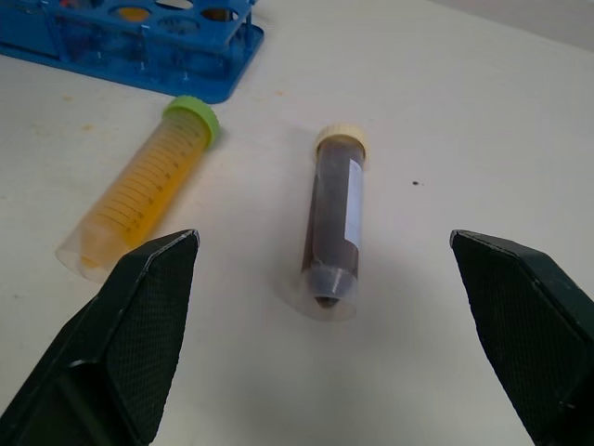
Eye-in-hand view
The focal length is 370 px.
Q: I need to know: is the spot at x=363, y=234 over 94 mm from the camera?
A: Yep
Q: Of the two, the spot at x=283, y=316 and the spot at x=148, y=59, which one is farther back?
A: The spot at x=148, y=59
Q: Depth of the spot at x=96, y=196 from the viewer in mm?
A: 209 mm
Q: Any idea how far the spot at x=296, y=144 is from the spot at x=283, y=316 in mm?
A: 132 mm
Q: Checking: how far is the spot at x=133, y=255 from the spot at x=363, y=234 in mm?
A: 161 mm
